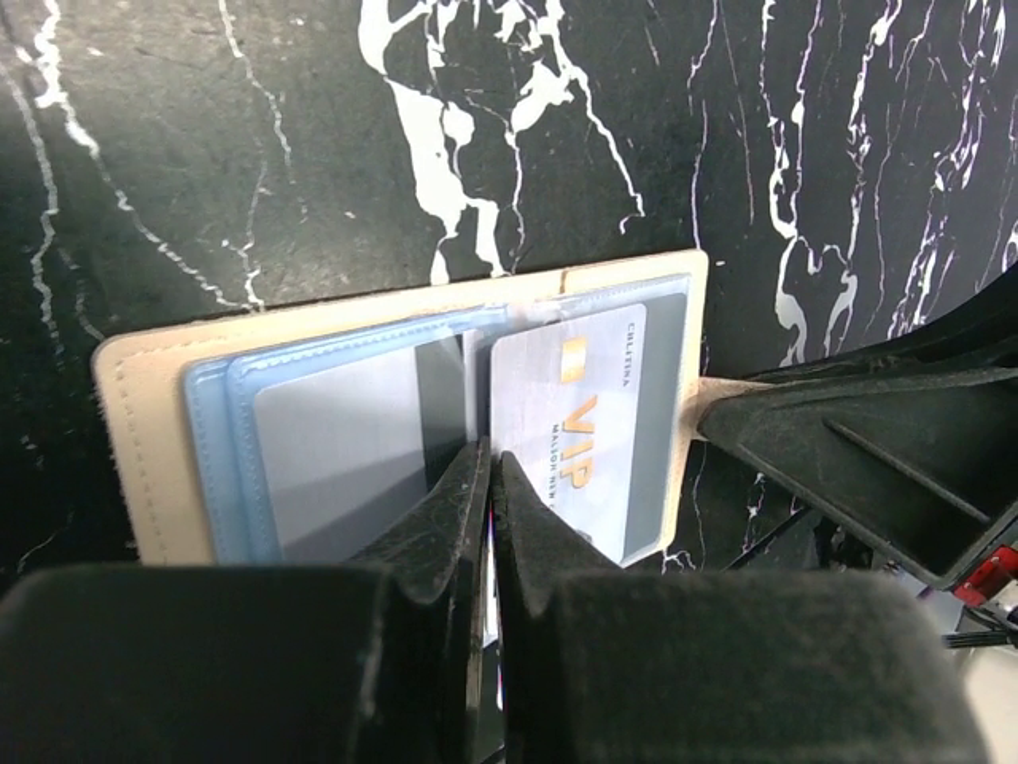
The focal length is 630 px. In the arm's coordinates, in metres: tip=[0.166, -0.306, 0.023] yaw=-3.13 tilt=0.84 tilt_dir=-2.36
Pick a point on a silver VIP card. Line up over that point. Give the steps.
Silver VIP card: at (563, 378)
Spot straight below the gripper: (466, 452)
Offset right in the image ≈ 0.027 m
Offset up in the image ≈ 0.016 m
Image right, in the arm's axes = (cos(yaw), sin(yaw)) = (cos(-3.13), sin(-3.13)) = (-1.000, -0.012)
Image up, in the arm's axes = (-sin(yaw), cos(yaw)) = (0.012, -1.000)
Move = offset right · image right + offset up · image up = 0.027 · (-1.000, -0.012) + 0.016 · (0.012, -1.000) = (-0.027, -0.016) m
New position = tip + move = (0.166, -0.306) + (-0.027, -0.016) = (0.139, -0.322) m
Distance to move = √((-0.027)² + (-0.016)²) = 0.031 m
Lined up before the move (within 0.02 m)? 0.031 ≥ 0.02, so no
